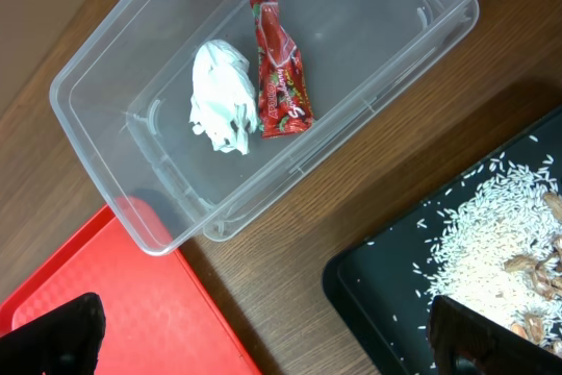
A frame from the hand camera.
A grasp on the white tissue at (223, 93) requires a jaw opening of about 2 inches.
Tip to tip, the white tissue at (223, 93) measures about 4 inches.
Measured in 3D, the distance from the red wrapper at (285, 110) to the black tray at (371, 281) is 7 inches.
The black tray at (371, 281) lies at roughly 12 inches from the camera.
